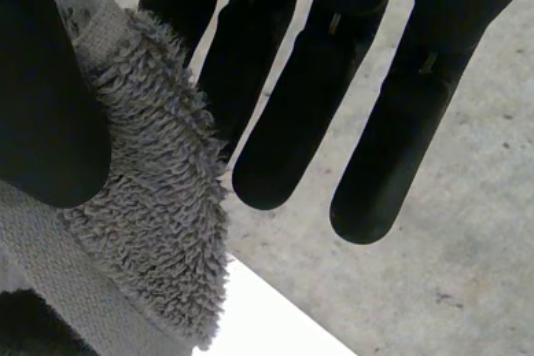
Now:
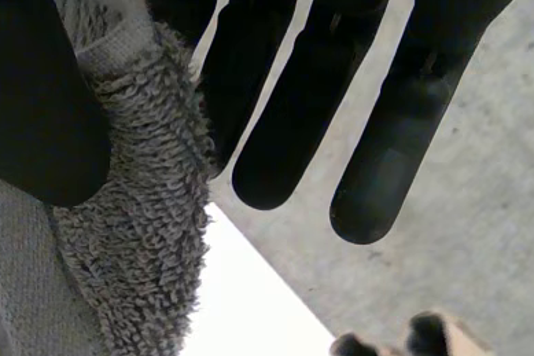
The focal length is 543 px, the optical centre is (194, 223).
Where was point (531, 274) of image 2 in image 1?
out of view
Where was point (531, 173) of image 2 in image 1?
out of view
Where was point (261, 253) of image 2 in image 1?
[313, 317]
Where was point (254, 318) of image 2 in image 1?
out of view
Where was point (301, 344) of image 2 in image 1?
out of view
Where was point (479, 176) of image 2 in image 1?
out of view
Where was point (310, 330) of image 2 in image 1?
out of view
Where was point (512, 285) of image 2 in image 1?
out of view
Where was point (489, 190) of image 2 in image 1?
out of view
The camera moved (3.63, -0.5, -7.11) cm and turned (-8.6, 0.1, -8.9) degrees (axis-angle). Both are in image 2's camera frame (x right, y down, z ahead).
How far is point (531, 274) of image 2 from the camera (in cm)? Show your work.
In image 1: out of view, so can't triangulate
Depth by eye ≈ 59.3 cm
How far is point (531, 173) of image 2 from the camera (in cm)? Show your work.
In image 1: out of view, so can't triangulate
Depth by eye ≈ 57.1 cm
